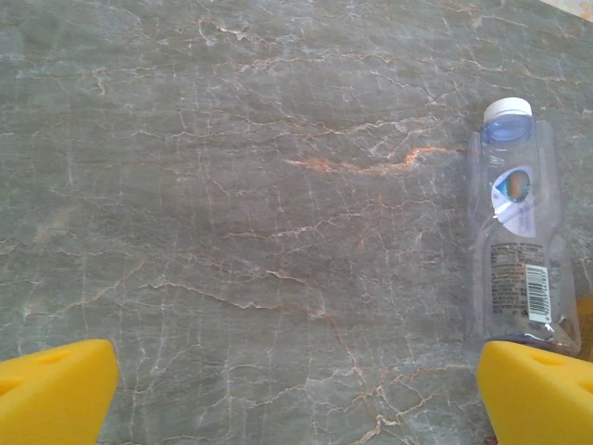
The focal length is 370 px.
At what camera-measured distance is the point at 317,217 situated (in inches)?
9.36

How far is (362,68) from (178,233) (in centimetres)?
20.3

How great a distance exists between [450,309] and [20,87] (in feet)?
0.998

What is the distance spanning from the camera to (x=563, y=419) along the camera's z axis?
68 millimetres

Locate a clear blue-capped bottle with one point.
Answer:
(519, 241)

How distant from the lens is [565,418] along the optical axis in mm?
68

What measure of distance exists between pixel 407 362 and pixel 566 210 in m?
0.199

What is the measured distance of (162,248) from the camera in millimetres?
206

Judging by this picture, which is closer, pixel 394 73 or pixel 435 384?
pixel 435 384

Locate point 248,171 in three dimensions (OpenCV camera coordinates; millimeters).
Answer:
(-28, -33, 238)

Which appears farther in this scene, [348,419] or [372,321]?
[372,321]

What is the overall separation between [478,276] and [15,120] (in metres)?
0.290

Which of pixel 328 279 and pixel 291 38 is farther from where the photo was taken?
pixel 291 38

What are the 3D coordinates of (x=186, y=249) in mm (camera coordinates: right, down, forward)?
(-61, 15, 209)

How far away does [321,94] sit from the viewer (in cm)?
27.8

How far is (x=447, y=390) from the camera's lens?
8.49 inches

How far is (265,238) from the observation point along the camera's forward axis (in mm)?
224

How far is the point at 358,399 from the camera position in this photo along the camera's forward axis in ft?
0.661
